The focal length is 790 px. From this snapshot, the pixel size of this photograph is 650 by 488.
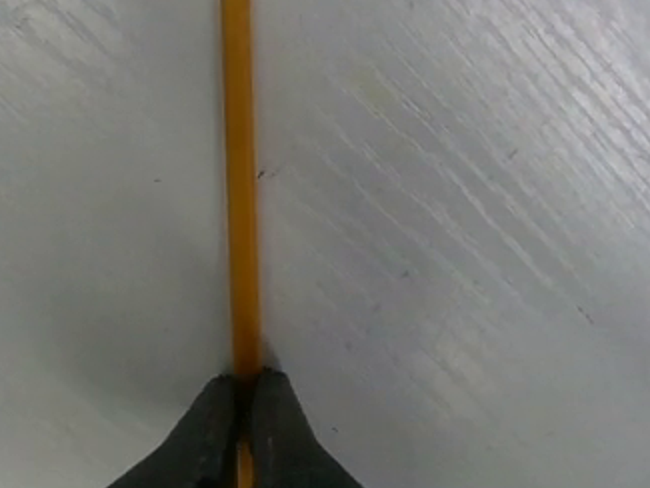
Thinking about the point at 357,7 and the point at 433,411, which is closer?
the point at 357,7

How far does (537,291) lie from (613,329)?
0.017 m

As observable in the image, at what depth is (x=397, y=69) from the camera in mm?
123

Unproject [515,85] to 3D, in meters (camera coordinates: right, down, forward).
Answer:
(0.029, -0.024, 0.125)

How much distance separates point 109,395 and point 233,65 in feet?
0.225

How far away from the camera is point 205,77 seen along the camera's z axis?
0.403 ft

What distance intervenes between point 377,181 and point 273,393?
39 mm

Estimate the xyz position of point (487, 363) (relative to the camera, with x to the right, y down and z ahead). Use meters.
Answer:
(0.030, 0.022, 0.149)

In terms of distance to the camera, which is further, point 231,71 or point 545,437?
point 545,437

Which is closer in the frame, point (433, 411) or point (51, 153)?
point (51, 153)

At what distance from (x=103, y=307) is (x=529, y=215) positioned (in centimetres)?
7.6

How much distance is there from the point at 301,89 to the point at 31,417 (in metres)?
0.084

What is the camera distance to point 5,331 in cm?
14.2

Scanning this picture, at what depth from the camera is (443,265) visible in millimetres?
139

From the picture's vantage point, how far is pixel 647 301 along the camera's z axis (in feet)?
0.471

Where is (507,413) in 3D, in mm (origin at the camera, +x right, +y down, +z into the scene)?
(35, 33, 154)

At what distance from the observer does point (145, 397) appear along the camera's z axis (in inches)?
5.89

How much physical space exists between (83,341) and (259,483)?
65 mm

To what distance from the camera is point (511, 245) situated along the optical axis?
0.138 metres

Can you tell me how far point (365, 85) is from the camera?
12.4 centimetres

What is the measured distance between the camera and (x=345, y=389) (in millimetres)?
150
